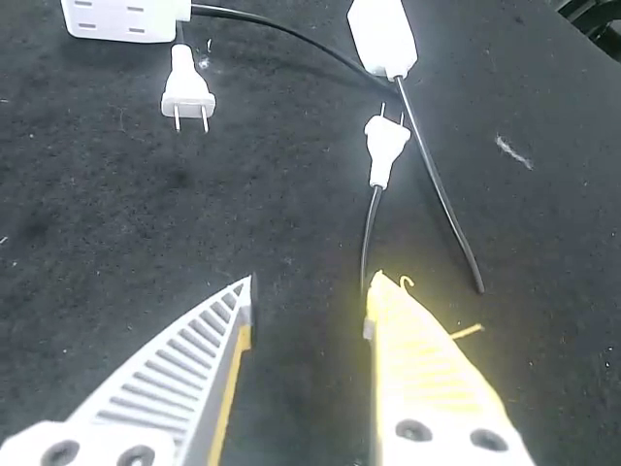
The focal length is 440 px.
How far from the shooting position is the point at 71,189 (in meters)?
0.179

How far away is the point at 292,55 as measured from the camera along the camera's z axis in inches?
9.68

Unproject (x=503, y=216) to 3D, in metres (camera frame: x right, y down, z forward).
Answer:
(0.116, -0.006, 0.253)

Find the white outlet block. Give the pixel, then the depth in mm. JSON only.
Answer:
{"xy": [122, 18], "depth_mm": 199}

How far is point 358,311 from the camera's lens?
199 mm

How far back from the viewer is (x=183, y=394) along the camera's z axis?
8.6cm

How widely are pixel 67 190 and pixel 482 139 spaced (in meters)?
0.230

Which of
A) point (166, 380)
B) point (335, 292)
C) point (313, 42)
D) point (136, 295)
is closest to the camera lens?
point (166, 380)

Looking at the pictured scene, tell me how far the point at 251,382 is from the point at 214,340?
79mm

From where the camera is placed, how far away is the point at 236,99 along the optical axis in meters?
0.222

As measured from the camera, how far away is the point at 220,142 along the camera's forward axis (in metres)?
0.210

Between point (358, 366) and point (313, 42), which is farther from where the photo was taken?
point (313, 42)

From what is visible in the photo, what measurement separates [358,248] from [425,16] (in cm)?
18.7

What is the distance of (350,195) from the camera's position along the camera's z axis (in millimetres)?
222

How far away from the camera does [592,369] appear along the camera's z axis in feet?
0.756

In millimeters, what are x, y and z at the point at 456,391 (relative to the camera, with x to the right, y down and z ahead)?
(30, 32, 86)

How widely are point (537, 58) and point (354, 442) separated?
299 mm

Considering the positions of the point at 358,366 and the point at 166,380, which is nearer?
the point at 166,380
